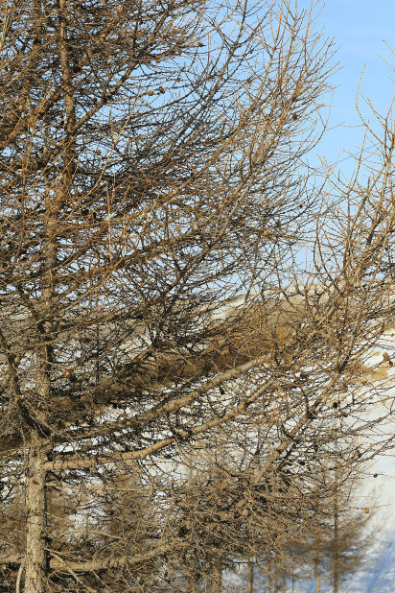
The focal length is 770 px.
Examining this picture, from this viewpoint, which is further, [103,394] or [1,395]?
[1,395]

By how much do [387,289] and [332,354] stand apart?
1.84 feet

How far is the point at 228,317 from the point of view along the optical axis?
5908 mm

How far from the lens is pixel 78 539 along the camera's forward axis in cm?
679

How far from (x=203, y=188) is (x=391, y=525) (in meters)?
35.6

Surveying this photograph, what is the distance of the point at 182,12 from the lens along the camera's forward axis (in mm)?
5772

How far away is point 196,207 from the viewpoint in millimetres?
5294

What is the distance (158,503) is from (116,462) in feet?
1.49

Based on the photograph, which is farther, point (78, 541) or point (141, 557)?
point (78, 541)

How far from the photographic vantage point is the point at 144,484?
6.47 meters

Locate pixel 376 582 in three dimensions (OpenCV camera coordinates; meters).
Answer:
(8.26, 13.11, 36.28)

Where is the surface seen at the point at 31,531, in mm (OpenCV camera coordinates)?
(-1196, 1682, 5799)

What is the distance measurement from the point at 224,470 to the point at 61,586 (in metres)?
1.69

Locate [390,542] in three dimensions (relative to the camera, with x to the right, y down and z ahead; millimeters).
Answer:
(9130, 11539, 36941)

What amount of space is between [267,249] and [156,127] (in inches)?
51.7

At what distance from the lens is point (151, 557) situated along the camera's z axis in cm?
549

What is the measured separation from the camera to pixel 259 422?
16.9 ft

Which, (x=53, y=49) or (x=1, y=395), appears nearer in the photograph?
(x=53, y=49)

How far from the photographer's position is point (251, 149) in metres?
5.05

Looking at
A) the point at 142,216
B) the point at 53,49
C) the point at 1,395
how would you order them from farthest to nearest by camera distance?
the point at 1,395
the point at 53,49
the point at 142,216

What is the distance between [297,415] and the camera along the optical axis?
17.2 feet

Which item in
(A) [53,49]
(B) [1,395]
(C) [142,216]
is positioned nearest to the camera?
(C) [142,216]

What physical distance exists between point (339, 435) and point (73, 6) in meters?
3.65
